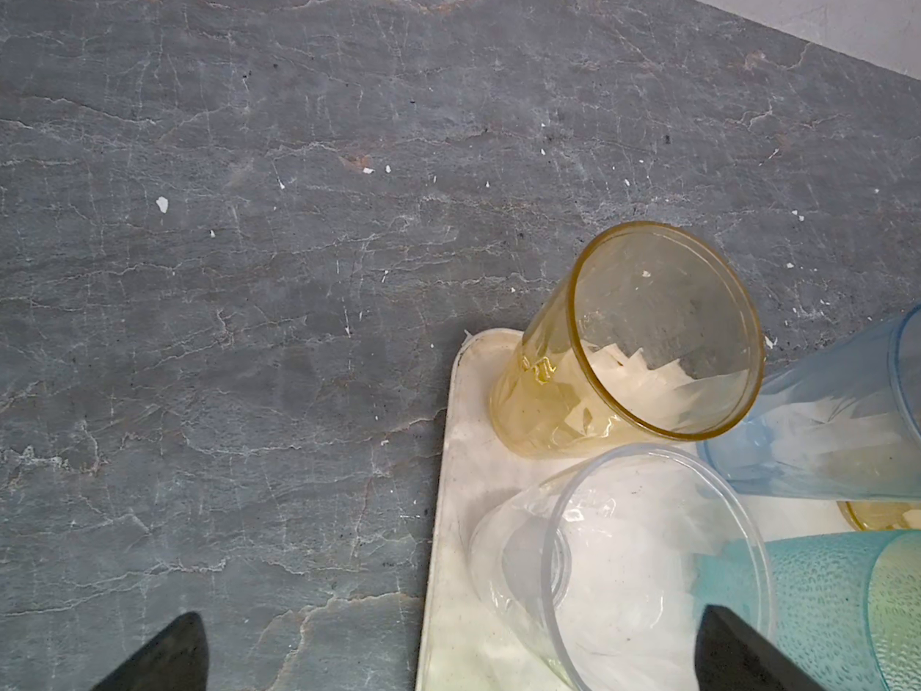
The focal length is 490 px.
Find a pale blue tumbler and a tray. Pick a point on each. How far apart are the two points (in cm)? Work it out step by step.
Pale blue tumbler: at (907, 414), depth ≈ 20.3 cm
Tray: at (477, 674), depth ≈ 26.6 cm
Offset in the image plane ≈ 22.1 cm
Depth offset = 26.6 - 20.3 = 6.3 cm
Straight-line distance = √(offset in the image plane² + depth offset²) = √(22.1² + 6.3²) = 23.0 cm
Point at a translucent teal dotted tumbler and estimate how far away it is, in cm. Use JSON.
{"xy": [892, 622], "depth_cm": 20.3}
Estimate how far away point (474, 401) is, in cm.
30.8
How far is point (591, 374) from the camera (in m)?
0.173
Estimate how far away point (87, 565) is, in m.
0.243
